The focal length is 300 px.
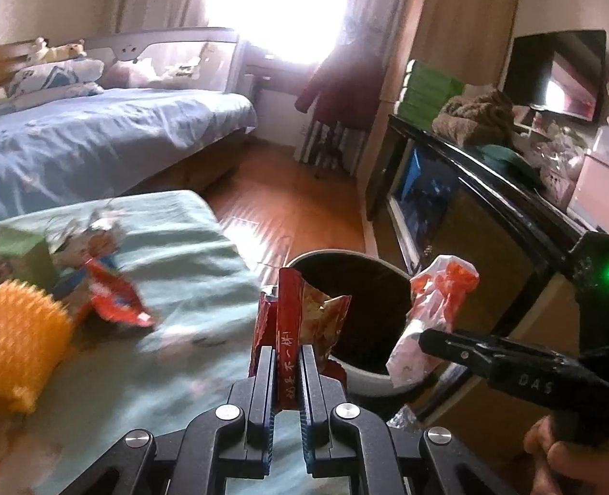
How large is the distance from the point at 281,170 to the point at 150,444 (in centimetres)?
225.1

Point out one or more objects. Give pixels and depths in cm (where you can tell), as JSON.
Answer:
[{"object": "bumpy yellow foam sleeve", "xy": [17, 344]}, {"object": "flat red foil snack wrapper", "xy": [289, 335], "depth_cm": 11.9}]

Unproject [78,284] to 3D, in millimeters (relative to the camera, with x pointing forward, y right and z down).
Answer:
(197, -186, 25)

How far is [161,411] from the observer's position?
156 millimetres

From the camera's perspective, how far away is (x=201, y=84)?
169.6 cm

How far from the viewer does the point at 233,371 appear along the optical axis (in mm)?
199

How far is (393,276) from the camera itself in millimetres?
421

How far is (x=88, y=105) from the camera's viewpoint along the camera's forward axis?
2.867 ft

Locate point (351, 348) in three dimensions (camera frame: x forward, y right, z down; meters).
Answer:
(0.445, 0.075, 0.154)

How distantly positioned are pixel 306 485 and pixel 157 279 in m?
0.213

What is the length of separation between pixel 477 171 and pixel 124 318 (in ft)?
2.221

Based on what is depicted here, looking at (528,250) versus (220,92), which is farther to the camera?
(220,92)

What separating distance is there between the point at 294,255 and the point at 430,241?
2.151 feet

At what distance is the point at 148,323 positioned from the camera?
0.682 feet

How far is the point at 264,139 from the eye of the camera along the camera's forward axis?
2615mm

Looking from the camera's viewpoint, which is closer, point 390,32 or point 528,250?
point 528,250

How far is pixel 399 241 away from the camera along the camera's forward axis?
1051 mm

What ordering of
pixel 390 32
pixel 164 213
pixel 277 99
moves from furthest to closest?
pixel 277 99
pixel 390 32
pixel 164 213
